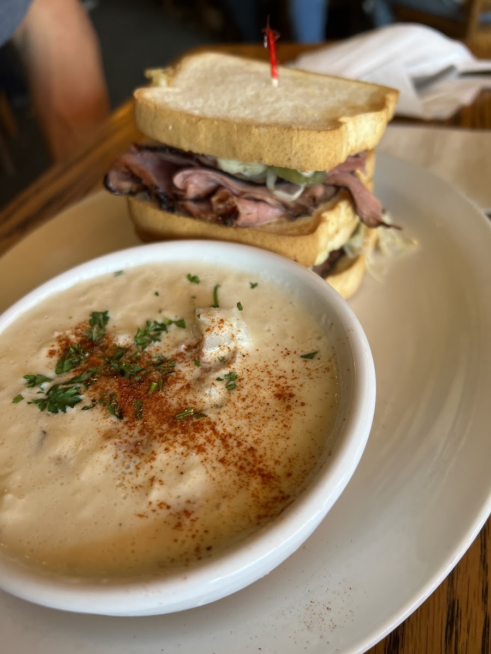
Estimate how far from the lens the pickle slice at pixel (299, 176) is.
[A] 226 millimeters
[B] 389 millimeters
[C] 673 millimeters
[D] 131 millimeters
[B]
Estimate how far from the lens the sandwich at pixel (258, 162) is.
[A] 384 millimeters
[B] 200 millimeters
[A]
Estimate how far from the lens the red frilled toothpick at pixel (271, 49) is.
[A] 240 millimeters
[B] 683 millimeters
[C] 405 millimeters
[C]
Estimate how far from the lens the sliced roast beef at pixel (230, 190) is.
[A] 262 millimeters
[B] 394 millimeters
[C] 174 millimeters
[B]
Estimate how far from the lens point (248, 468) is.
[A] 298 millimeters
[B] 540 millimeters
[A]
Estimate how far from the lens point (11, 4) is.
[A] 472 millimeters
[B] 276 millimeters
[A]
